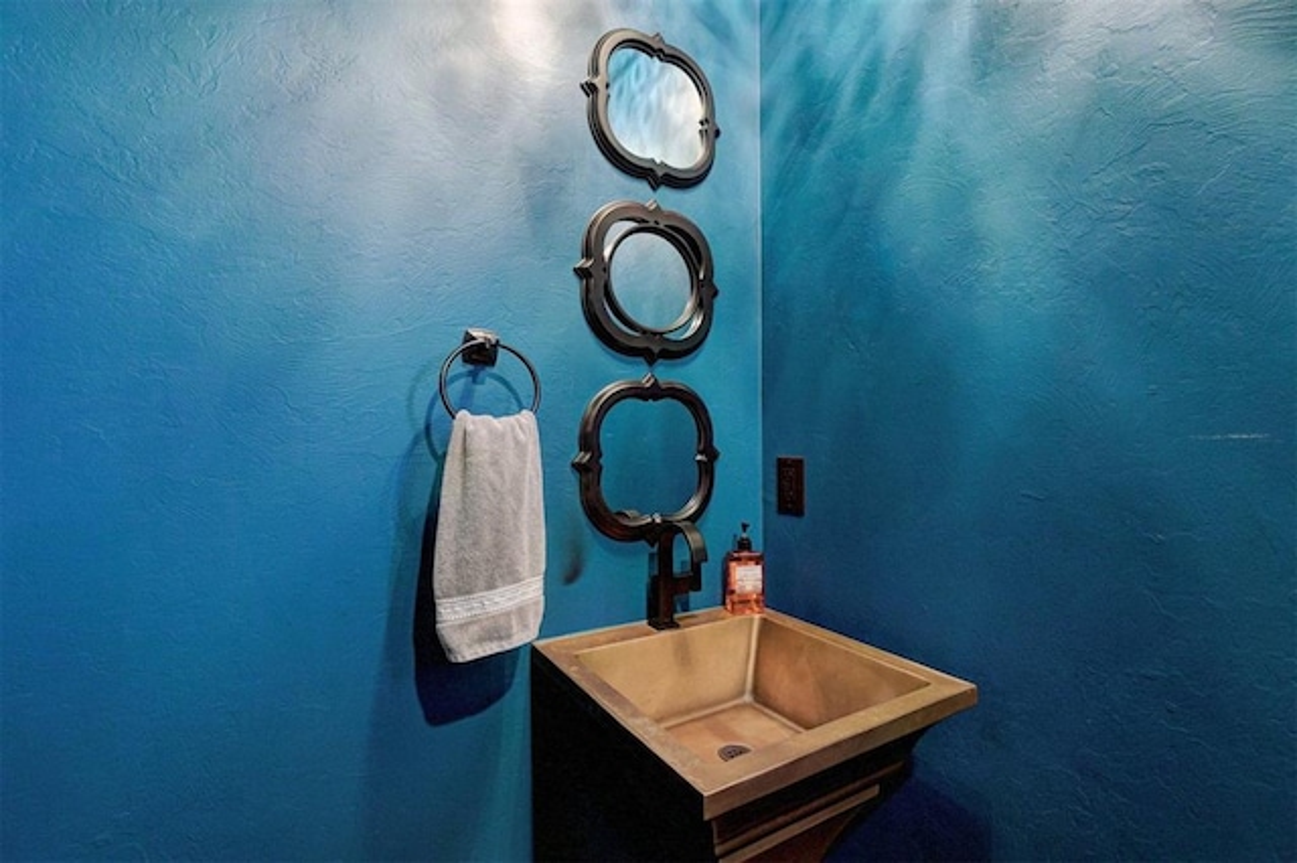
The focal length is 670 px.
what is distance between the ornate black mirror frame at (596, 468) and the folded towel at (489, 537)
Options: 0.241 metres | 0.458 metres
0.241 metres
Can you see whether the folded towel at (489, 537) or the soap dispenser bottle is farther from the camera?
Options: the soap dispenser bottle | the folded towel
the soap dispenser bottle
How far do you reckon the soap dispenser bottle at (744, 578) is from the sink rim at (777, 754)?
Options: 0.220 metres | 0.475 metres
0.475 metres
